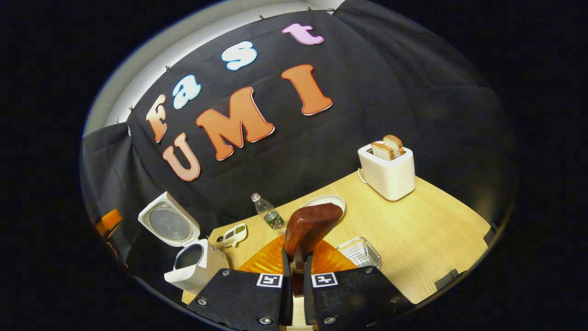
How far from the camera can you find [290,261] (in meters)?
0.090

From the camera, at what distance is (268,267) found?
0.075 meters

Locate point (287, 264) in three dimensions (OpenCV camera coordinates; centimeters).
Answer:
(-0.5, 7.3, 8.0)

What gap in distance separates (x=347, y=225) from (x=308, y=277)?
432 mm

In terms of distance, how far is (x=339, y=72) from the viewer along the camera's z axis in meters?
0.594

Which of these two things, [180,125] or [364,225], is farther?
[180,125]

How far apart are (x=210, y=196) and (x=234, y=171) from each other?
30.3cm

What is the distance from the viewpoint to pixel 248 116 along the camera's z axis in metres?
0.650

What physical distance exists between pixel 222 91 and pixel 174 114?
36.9 centimetres

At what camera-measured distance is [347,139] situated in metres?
0.732

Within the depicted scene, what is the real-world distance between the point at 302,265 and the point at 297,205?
2.035ft

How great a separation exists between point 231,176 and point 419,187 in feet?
2.923

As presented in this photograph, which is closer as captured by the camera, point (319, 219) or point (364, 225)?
point (319, 219)

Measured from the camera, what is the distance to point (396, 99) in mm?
616

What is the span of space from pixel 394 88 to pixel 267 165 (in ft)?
2.986

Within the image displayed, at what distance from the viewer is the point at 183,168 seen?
2.497ft

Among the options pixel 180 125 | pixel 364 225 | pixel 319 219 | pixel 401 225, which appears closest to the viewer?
pixel 319 219

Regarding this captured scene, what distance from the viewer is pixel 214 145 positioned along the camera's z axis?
694mm

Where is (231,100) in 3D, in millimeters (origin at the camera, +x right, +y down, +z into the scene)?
(-312, -382, 613)

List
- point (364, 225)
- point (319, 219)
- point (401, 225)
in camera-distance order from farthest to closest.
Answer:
point (364, 225)
point (401, 225)
point (319, 219)

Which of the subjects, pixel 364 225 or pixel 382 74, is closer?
pixel 364 225

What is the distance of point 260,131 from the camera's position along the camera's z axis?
2.250 ft

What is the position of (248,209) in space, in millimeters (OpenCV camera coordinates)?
(-292, 294, 874)
